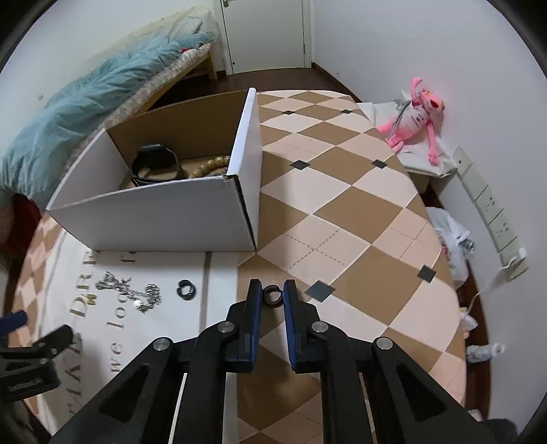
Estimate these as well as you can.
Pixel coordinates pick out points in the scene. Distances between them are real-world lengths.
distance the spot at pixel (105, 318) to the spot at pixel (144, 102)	82.4cm
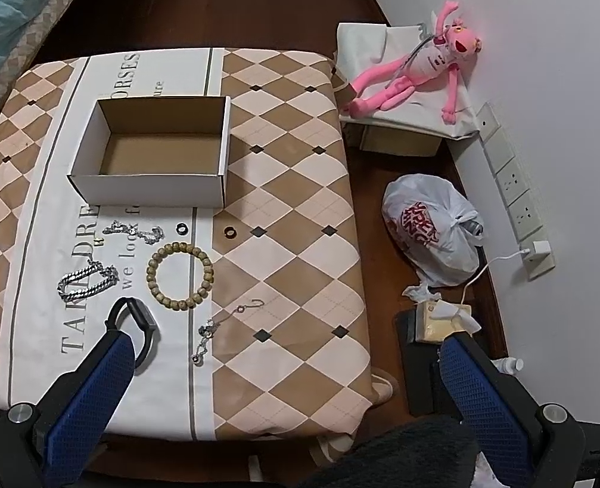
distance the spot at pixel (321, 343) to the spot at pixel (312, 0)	157.8cm
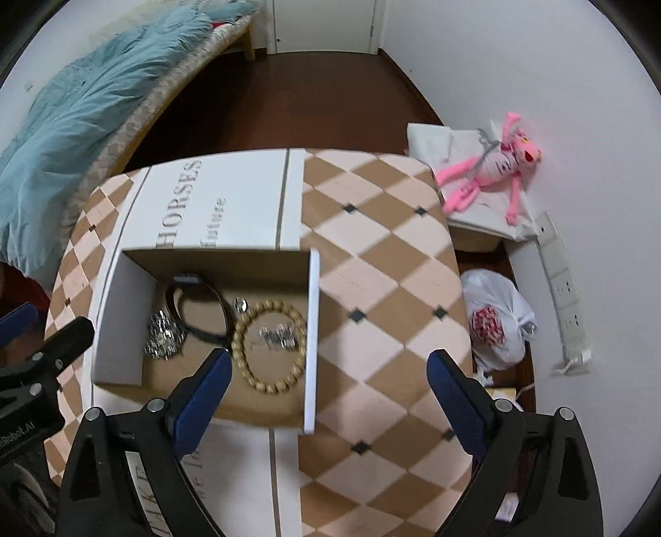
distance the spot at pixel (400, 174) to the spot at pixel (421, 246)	10.8cm
